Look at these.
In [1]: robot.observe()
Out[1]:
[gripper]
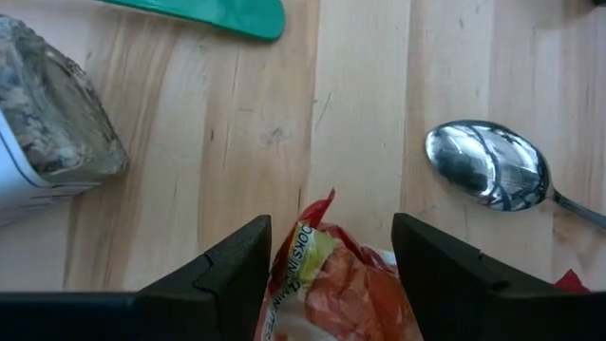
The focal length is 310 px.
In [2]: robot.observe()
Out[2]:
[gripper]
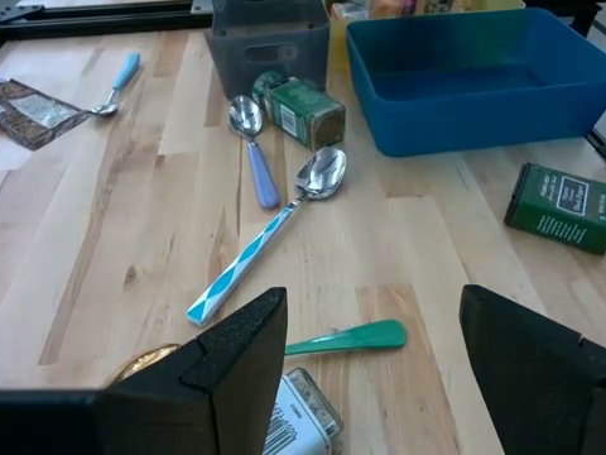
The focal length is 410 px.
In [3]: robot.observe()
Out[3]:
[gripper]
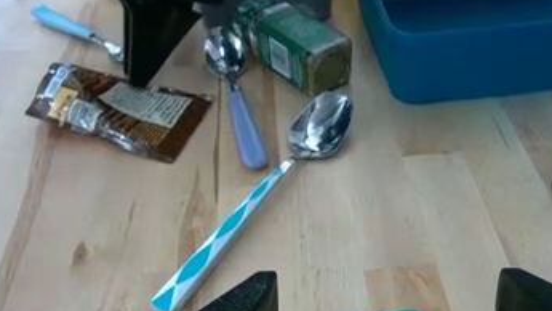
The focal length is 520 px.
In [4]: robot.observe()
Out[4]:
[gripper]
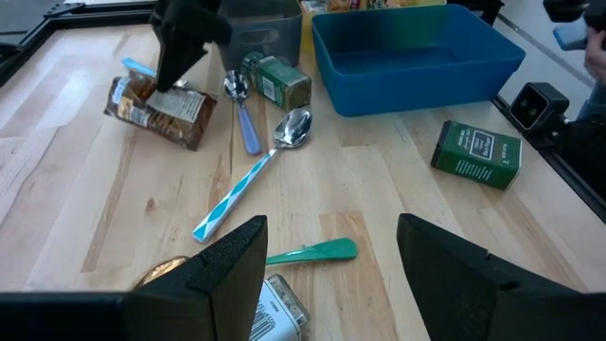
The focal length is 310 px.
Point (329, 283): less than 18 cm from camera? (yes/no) no
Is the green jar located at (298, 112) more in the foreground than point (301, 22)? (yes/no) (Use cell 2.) yes
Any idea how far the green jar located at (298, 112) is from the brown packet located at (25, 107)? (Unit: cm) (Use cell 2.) Somewhere around 32 cm.
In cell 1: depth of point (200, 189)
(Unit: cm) Point (200, 189) sits about 12 cm away.
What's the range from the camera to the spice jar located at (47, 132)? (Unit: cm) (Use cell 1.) Its depth is about 7 cm.
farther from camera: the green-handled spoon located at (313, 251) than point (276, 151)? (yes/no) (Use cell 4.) no
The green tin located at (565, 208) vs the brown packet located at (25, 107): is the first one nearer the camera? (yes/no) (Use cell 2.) yes
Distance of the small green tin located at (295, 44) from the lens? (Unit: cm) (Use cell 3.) 41 cm.
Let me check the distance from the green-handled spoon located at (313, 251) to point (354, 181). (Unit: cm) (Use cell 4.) The distance is about 10 cm.
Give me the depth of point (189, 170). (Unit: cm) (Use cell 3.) That's 37 cm.
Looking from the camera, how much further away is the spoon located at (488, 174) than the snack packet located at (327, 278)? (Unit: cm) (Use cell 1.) Roughly 5 cm farther from the camera.
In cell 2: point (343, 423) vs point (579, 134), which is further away Point (579, 134).
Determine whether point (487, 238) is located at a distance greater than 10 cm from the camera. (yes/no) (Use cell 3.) yes
